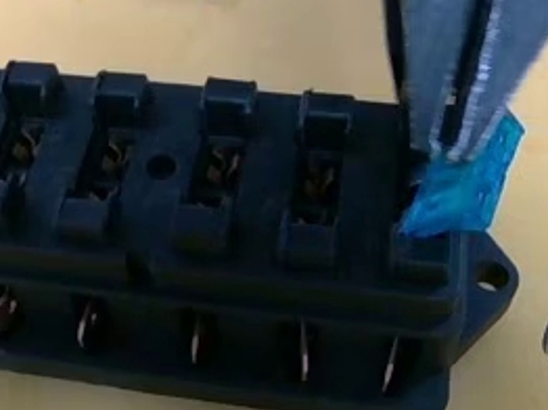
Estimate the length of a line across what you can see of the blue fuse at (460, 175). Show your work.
Real size ≈ 1.0 cm
Edges: (432, 162), (500, 194)
Size in pixels = √((500 - 432)² + (194 - 162)²) = 75 px
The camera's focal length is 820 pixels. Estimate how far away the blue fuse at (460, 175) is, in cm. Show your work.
Distance from the camera = focal length · real size / size in pixels = 820 · 1.0 / 75 = 10.9 cm
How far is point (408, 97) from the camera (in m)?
0.108
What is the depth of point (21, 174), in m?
0.137
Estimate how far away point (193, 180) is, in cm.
13.0
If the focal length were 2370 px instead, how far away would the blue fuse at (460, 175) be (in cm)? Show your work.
Distance from the camera = focal length · real size / size in pixels = 2370 · 1.0 / 75 = 31.6 cm
